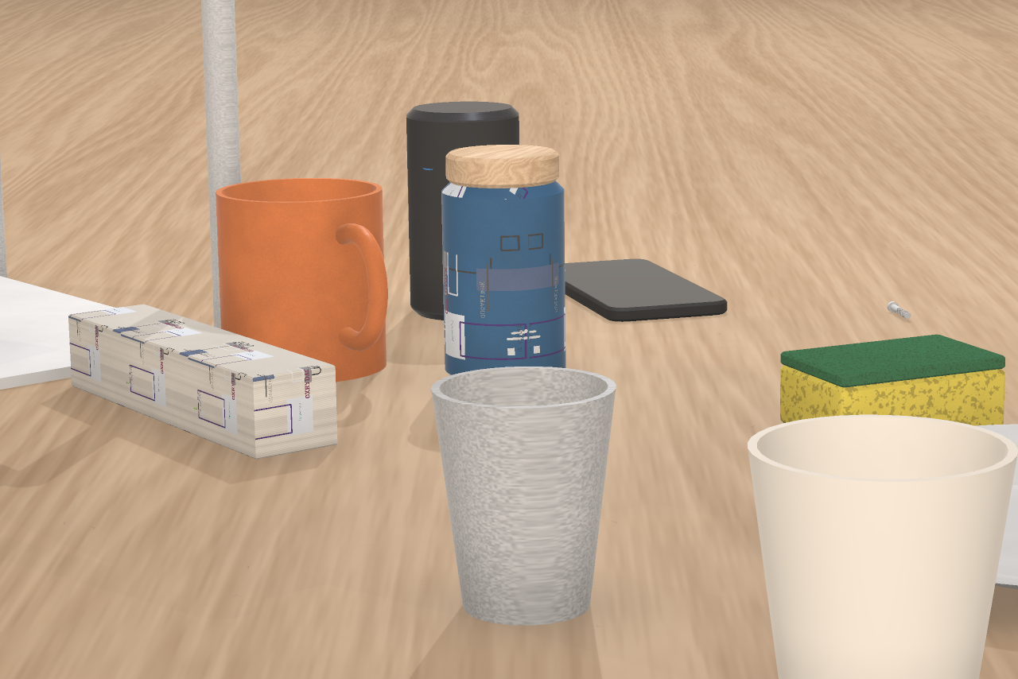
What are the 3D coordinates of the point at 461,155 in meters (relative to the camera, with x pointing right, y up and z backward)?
(-0.024, 0.094, -1.258)

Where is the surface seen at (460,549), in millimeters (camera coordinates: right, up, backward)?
(-18, -77, -906)

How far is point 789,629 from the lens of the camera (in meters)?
0.77

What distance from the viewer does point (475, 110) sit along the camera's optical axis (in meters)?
1.43

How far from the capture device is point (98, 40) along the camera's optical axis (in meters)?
3.33

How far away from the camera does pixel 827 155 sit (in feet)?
6.95

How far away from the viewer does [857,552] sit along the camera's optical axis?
744 millimetres

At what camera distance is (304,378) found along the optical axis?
3.759 ft

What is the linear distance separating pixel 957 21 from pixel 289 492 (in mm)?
2520

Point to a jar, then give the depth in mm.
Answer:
[503, 258], 1249 mm

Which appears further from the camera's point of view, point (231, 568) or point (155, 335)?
point (155, 335)

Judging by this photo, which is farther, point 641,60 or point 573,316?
point 641,60

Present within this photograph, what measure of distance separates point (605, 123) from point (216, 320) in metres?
1.04

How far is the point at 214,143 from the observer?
4.406ft

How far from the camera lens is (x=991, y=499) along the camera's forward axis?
75.0cm

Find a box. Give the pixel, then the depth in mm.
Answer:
[205, 380], 1168 mm

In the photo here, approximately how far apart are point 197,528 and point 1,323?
0.44 m

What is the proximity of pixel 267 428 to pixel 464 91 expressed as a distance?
1.54m

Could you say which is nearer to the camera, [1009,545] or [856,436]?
[856,436]
